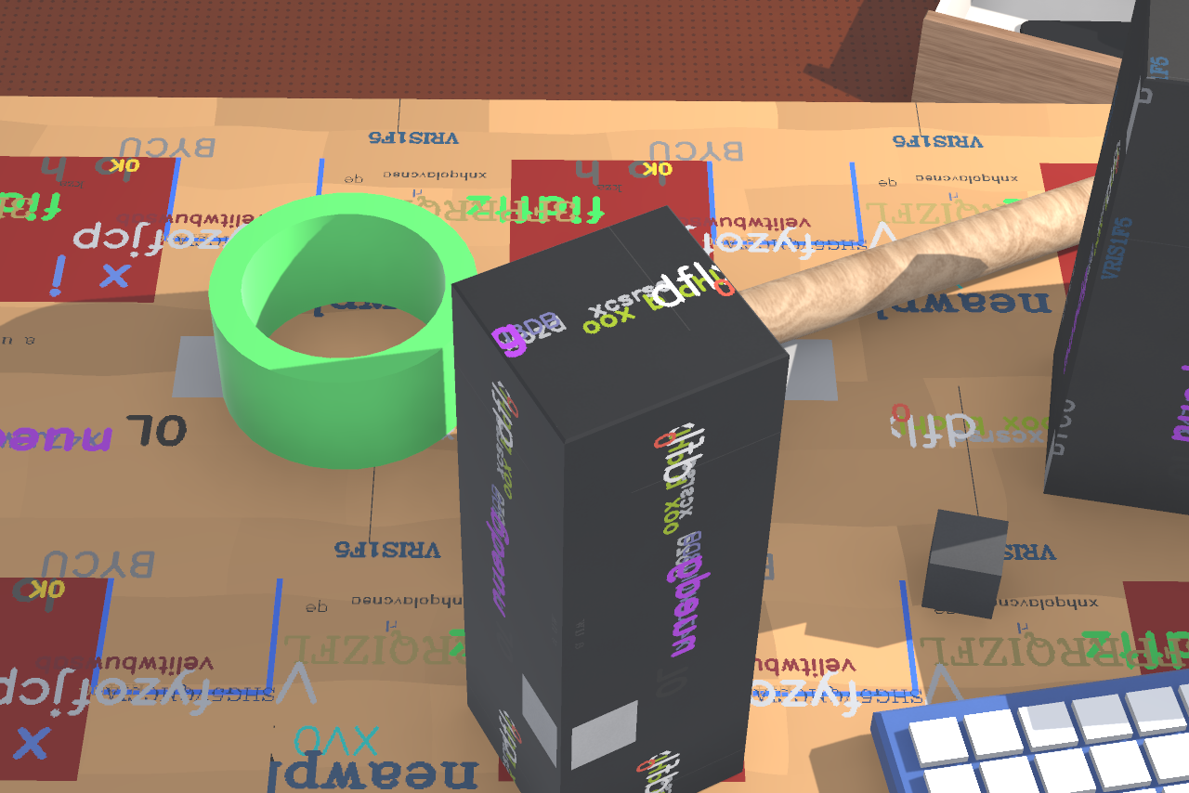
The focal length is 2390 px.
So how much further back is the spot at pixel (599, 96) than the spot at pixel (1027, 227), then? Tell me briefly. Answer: My estimate is 40.6 in.
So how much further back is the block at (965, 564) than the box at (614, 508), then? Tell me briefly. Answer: My estimate is 6.8 in.
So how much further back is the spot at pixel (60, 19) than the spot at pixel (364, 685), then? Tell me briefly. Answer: My estimate is 47.7 in.
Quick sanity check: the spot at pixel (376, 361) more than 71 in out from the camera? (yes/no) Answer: no
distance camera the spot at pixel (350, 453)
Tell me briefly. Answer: Close to 34.9 in.
